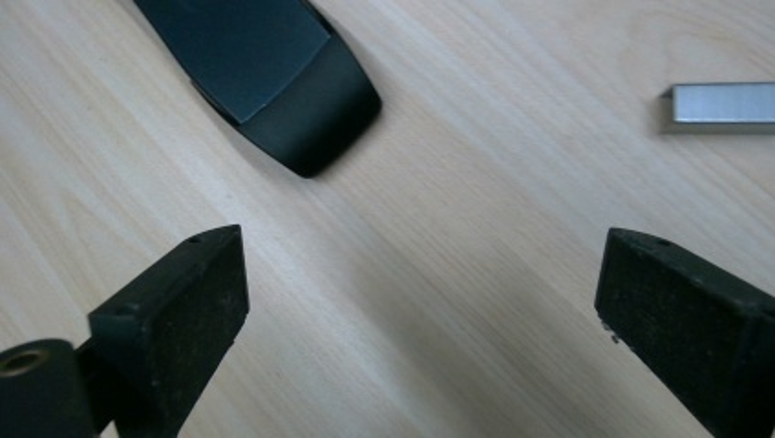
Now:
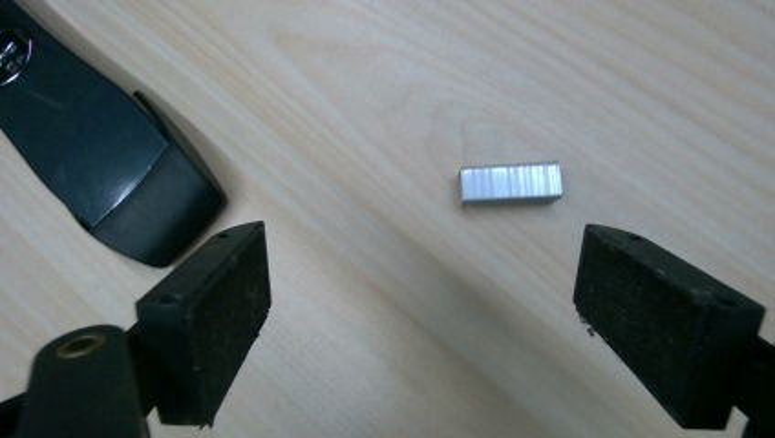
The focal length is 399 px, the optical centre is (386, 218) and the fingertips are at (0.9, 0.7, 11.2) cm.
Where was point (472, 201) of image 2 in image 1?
[687, 124]
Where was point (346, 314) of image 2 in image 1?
[515, 245]
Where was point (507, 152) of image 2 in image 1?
[723, 71]
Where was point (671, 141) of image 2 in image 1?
out of view
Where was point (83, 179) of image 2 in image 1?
[232, 74]
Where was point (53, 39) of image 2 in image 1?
out of view
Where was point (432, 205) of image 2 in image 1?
[622, 128]
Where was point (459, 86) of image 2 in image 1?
out of view
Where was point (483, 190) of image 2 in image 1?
[703, 112]
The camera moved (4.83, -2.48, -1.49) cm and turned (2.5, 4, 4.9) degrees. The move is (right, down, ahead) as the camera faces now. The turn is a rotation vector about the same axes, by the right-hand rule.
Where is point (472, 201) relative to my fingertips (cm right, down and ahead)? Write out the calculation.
Match in image 1: (687, 124)
Lens distortion: small
Without the rotation = (687, 124) rotated by (-2.5, -4, -4.9) degrees = (635, 123)
Parallax in x = 635 − 472 = 163 px
Pixels from centre = 635 − 386 = 249 px
Depth = (focal length × move right − pixels from centre × move ahead) / parallax = (399 × 4.83 − 249 × (-1.49)) / 163 = (1927.17 − (-371.01)) / 163 = 2298.18 / 163 = 14.1 cm
Right of the camera = (x − centre x) × depth / focal length = (472 − 386) × 14.1 / 399 = 3.0 cm
Down from the camera = (y − centre y) × depth / focal length = (201 − 218) × 14.1 / 399 = -0.6 cm
Offset = (right, down, depth) − fingertips = (3.0, -0.6, 14.1) − (0.9, 0.7, 11.2) = (2.1, -1.3, 2.9) cm
If I closed now, would that point be between the fingertips? no
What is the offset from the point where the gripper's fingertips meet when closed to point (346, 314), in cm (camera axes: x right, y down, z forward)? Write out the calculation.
Match in image 1: (515, 245)
Lens distortion: small
Without the rotation = (515, 245) rotated by (-2.5, -4, -4.9) degrees = (488, 252)
Parallax in x = 488 − 346 = 142 px
Pixels from centre = 488 − 386 = 102 px
Depth = (focal length × move right − pixels from centre × move ahead) / parallax = (399 × 4.83 − 102 × (-1.49)) / 142 = (1927.17 − (-151.98)) / 142 = 2079.15 / 142 = 14.6 cm
Right of the camera = (x − centre x) × depth / focal length = (346 − 386) × 14.6 / 399 = -1.5 cm
Down from the camera = (y − centre y) × depth / focal length = (314 − 218) × 14.6 / 399 = 3.5 cm
Offset = (right, down, depth) − fingertips = (-1.5, 3.5, 14.6) − (0.9, 0.7, 11.2) = (-2.4, 2.8, 3.4) cm
If I closed now, would that point be between the fingertips? no
